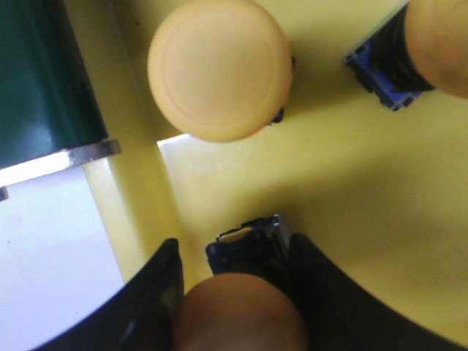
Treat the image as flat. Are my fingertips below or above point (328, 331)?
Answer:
above
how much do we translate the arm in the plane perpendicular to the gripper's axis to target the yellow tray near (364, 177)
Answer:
6.0 cm right, then 0.6 cm up
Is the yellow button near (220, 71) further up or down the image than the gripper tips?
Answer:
up
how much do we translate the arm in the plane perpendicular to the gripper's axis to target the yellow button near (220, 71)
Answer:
0.6 cm left, then 6.1 cm up
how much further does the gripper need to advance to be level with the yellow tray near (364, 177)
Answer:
roughly 6.2 cm
